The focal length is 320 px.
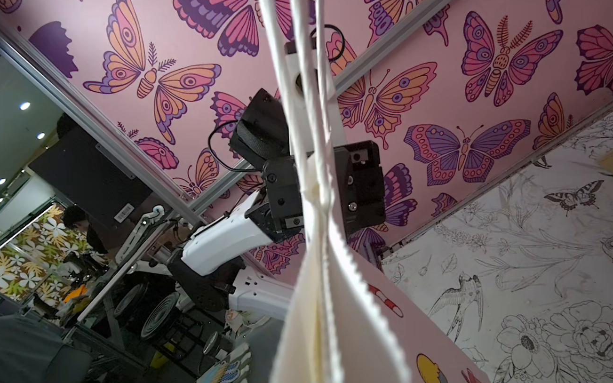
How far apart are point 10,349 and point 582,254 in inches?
111.70

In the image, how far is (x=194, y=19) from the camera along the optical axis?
0.647m

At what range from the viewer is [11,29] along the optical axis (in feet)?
2.137

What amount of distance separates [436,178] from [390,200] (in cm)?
12.5

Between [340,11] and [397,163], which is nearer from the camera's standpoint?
[340,11]

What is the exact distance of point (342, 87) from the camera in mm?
677

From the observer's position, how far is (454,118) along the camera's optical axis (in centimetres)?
72.6

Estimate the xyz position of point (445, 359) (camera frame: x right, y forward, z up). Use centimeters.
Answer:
(7.7, 16.7, -8.6)

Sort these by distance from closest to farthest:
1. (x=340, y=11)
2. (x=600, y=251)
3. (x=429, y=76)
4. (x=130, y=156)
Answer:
(x=600, y=251) → (x=340, y=11) → (x=429, y=76) → (x=130, y=156)

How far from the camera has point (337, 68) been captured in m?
0.682

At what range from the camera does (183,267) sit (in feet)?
1.673

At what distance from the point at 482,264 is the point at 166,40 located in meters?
0.751

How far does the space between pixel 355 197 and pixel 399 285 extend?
51.4 centimetres

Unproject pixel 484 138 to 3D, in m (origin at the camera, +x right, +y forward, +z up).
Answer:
(0.429, 0.745, 0.118)

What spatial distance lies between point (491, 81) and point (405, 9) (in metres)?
0.245

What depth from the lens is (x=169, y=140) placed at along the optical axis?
748 mm

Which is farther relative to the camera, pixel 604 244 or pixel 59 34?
pixel 59 34

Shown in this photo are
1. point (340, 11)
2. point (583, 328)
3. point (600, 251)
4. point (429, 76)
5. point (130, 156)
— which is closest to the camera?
point (583, 328)

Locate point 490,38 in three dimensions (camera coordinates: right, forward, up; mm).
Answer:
(385, 656, 295)

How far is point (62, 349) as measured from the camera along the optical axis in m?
2.240

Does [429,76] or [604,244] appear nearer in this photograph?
[604,244]

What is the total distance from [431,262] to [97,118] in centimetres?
78.8

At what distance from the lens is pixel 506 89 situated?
69.7 cm
